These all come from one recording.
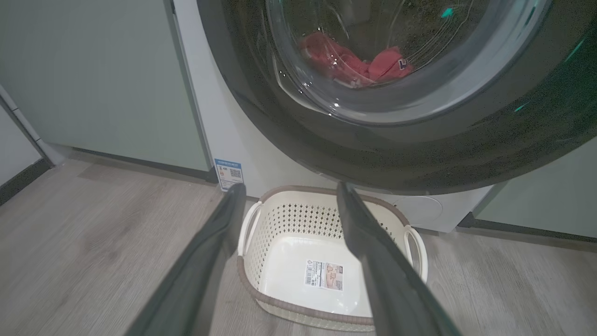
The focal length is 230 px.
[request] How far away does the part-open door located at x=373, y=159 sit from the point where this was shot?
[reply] 40.6 cm.
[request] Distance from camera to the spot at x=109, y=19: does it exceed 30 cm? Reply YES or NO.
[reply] YES.
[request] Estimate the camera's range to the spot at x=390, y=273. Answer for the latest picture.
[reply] 6.3 cm.
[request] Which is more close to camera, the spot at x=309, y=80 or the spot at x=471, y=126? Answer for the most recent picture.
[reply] The spot at x=471, y=126.
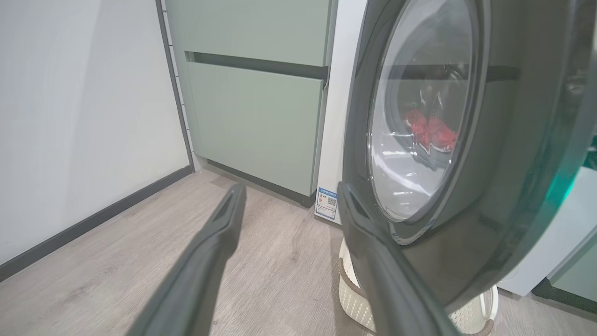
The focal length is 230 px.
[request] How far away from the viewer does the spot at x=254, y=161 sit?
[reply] 86.2 cm.
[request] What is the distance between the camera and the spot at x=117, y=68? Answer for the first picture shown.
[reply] 45.7 cm.
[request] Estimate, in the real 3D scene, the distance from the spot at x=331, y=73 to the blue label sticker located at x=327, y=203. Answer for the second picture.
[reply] 39.8 cm.
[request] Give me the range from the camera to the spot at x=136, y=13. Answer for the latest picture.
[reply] 67.1 cm.
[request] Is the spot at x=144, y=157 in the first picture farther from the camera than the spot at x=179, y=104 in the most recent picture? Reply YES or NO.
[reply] NO.
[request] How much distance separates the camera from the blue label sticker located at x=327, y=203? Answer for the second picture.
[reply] 76.5 cm.
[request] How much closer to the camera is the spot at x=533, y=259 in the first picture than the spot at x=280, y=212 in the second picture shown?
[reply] 29.7 cm.
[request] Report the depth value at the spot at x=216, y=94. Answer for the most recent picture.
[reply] 79.8 cm.
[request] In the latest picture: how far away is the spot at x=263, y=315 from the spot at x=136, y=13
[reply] 94.1 cm.
